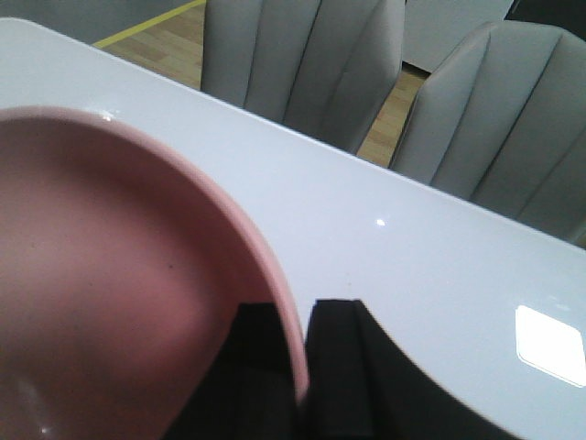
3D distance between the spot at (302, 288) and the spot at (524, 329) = 26.7 cm
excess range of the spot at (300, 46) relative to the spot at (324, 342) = 104.1 cm
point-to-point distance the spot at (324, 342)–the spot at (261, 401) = 2.1 cm
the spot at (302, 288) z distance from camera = 49.7 cm
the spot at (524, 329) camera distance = 53.1 cm
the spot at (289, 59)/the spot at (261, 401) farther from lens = The spot at (289, 59)
